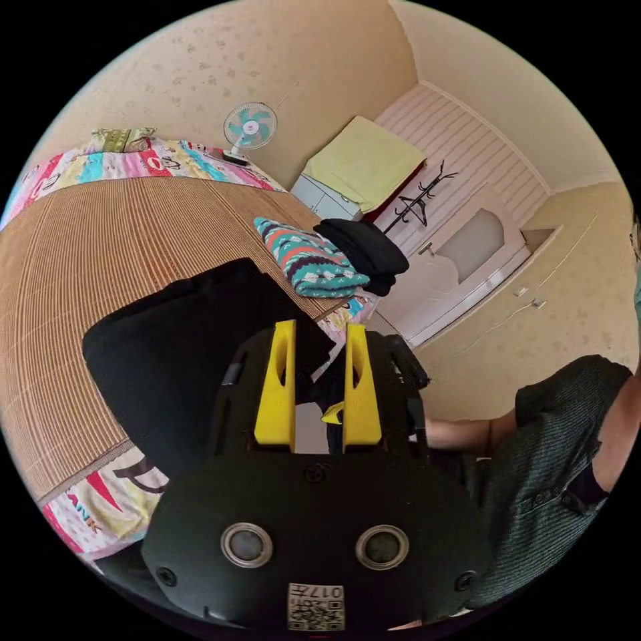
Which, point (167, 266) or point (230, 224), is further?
point (230, 224)

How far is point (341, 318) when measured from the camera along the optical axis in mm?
585

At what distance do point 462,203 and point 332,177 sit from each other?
157.9 centimetres

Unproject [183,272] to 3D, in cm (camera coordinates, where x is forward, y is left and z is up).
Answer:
(32.3, 29.6, 11.8)

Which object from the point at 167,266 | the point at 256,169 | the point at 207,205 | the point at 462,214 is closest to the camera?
the point at 167,266

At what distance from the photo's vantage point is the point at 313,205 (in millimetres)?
1942

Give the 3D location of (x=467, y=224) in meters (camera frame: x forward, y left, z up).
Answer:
(1.640, -1.705, 1.222)

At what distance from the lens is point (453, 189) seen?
60.96 inches

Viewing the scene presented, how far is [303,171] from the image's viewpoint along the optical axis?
1821mm

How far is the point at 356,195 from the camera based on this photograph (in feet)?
5.716

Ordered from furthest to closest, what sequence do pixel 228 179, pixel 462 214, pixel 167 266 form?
pixel 462 214, pixel 228 179, pixel 167 266

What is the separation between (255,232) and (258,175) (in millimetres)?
893

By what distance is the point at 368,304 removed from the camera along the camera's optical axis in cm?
79.6

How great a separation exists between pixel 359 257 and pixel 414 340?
2.176 meters

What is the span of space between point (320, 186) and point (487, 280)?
2325 mm

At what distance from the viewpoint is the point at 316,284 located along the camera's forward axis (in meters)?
0.506

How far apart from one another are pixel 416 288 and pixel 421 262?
12.82 inches

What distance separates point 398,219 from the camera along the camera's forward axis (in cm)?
193.0

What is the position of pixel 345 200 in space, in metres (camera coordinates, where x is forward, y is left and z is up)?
(1.789, -0.244, 1.396)

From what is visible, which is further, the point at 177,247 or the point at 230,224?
the point at 230,224

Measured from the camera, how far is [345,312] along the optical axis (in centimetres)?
61.7

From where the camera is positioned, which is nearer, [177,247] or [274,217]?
[177,247]

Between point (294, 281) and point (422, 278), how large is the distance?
2124mm
